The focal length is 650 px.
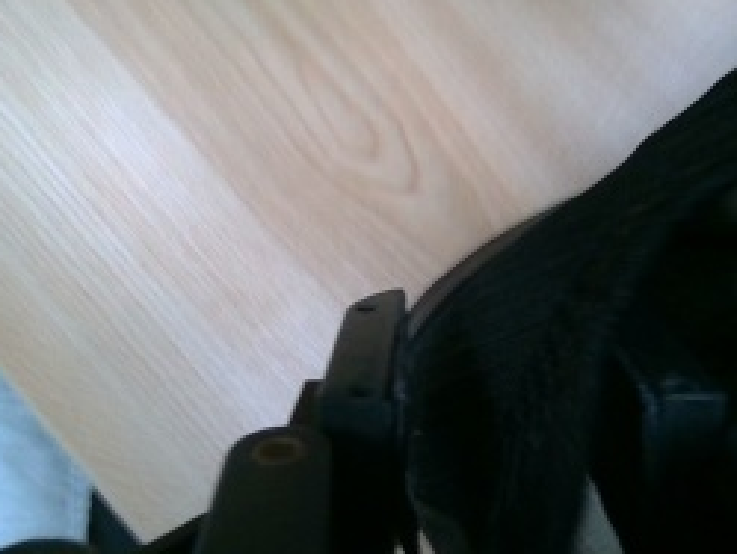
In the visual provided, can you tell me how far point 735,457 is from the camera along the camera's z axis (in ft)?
0.201

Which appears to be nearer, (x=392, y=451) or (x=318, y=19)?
(x=392, y=451)

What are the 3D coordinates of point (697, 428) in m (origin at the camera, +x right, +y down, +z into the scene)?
(0.035, 0.016, 0.065)

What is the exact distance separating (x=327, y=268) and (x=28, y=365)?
0.285 ft

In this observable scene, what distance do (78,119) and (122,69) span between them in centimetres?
1.8

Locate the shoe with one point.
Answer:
(525, 431)

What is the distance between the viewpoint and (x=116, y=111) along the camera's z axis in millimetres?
183

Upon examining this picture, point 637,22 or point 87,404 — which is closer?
point 637,22

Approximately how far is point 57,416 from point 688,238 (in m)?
0.175

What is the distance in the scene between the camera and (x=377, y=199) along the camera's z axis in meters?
0.170

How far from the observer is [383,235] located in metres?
0.170

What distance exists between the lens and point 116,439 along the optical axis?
0.180 m

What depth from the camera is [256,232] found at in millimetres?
175

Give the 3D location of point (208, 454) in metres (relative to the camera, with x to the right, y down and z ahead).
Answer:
(-0.042, 0.048, 0.176)

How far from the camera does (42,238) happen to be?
186mm

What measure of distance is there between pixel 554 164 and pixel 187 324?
10.6 cm

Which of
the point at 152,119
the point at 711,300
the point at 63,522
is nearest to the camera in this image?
the point at 711,300

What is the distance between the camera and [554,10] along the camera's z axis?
0.537ft
